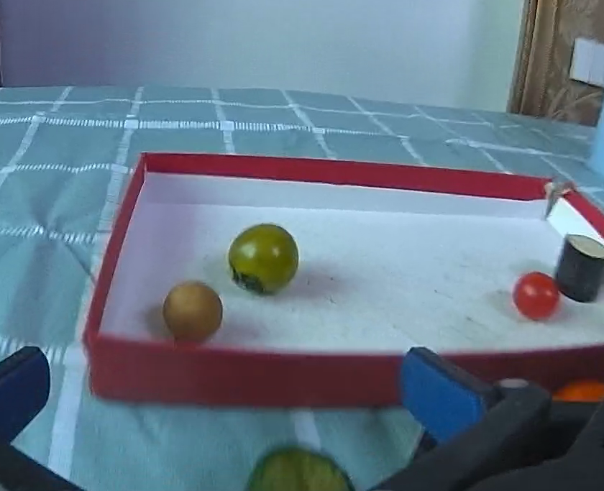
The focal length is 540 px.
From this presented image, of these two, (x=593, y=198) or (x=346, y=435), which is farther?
(x=593, y=198)

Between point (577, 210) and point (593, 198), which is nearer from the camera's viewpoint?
point (577, 210)

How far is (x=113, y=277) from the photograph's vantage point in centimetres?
23.4

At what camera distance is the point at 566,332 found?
280 mm

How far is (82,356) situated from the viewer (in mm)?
214

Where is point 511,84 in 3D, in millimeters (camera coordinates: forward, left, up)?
(1047, -455, 333)

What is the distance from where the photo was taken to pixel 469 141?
22.92 inches

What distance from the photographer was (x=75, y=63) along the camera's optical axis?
115.8 centimetres

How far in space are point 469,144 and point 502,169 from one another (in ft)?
0.224

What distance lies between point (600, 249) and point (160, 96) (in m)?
0.495

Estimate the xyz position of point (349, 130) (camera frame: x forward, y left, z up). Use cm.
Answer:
(56.1, -5.1, 12.1)

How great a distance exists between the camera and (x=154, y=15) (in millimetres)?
1107

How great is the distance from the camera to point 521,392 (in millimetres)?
95

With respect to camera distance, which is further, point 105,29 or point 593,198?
point 105,29

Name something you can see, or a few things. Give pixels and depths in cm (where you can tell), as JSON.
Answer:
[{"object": "white floor", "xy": [362, 294], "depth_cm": 28.7}, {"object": "green tomato", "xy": [262, 259], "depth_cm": 25.9}, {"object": "orange fruit", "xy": [580, 390]}, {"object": "green fruit", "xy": [300, 475], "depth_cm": 15.0}, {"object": "small brown round fruit", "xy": [192, 311], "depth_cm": 22.2}, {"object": "red cherry tomato", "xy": [535, 295], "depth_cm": 28.0}]

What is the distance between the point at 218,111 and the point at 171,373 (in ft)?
1.401

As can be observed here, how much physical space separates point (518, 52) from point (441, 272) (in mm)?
891

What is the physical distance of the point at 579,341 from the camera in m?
0.274
